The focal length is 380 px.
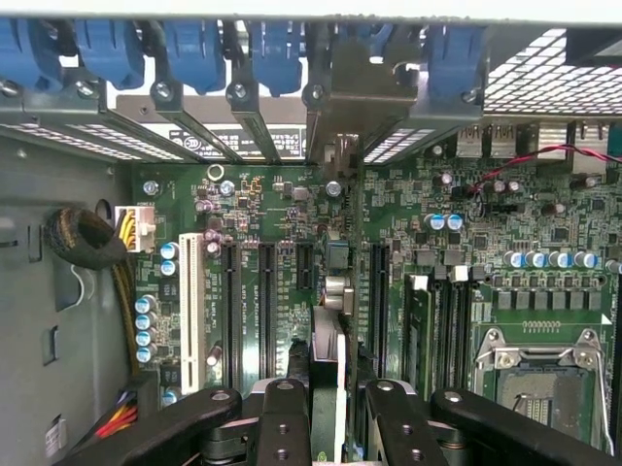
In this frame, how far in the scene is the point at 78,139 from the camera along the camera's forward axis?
136 mm

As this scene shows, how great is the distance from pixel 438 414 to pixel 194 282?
14.0cm

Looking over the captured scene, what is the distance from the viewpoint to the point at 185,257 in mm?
200

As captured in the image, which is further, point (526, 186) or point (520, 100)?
point (526, 186)

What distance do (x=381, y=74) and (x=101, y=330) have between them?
179 mm

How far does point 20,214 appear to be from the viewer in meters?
0.14

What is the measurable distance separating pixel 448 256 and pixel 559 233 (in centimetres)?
6.5

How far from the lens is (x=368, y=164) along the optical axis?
0.682ft

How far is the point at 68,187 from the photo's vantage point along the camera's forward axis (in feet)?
0.54

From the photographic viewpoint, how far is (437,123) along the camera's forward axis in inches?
4.26

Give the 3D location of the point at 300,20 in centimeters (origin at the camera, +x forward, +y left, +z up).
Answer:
(6.1, 0.2, 3.5)

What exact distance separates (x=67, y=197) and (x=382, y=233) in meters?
0.15

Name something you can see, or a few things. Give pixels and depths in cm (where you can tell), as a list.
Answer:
- CPU socket (544, 378): 21.7 cm
- gpu (331, 349)
- green motherboard (282, 205): 21.1 cm

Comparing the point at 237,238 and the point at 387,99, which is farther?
the point at 237,238

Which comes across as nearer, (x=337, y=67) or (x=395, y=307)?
(x=337, y=67)

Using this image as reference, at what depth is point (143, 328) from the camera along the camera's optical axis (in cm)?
20.6

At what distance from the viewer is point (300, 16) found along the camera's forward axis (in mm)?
60

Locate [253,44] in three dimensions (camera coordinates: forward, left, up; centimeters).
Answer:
(8.7, 1.3, 4.4)
